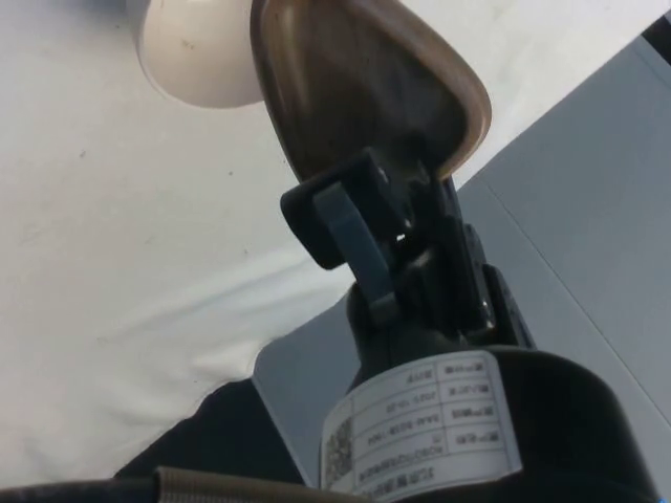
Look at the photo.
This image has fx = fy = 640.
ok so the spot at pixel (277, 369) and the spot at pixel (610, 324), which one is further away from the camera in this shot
The spot at pixel (277, 369).
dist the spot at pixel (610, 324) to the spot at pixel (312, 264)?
76cm.
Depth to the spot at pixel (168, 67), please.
31cm.
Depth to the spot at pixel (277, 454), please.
172cm.
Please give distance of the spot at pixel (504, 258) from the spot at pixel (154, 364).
84cm.
